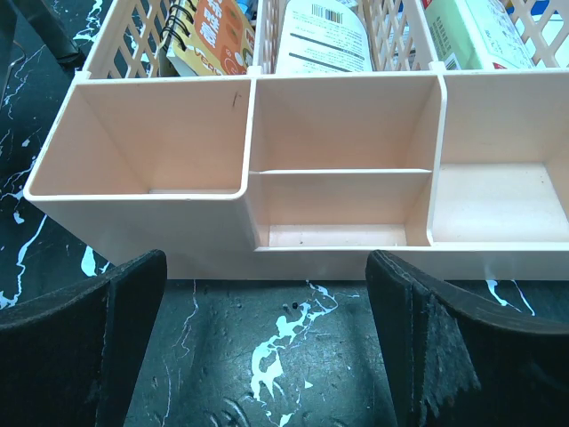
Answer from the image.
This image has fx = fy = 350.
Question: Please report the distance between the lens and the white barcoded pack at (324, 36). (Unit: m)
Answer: It's about 0.262 m away.

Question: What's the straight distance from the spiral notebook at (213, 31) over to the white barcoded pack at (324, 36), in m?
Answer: About 0.087 m, straight-line.

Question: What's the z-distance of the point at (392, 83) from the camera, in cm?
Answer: It's about 15.0 cm away.

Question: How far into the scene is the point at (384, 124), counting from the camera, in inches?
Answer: Depth: 6.6 in.

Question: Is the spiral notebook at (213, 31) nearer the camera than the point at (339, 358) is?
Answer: no

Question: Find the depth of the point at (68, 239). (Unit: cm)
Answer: Somewhere near 21.8 cm.

